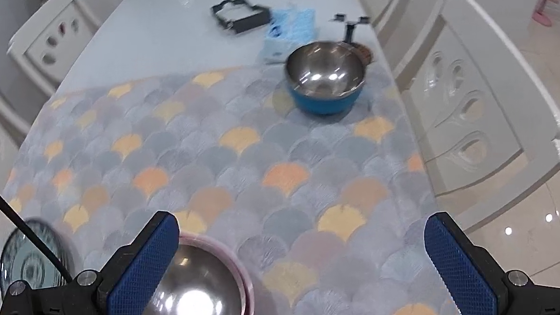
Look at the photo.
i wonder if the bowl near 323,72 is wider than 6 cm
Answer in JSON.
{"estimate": true}

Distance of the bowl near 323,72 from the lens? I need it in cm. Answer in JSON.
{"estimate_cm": 44.6}

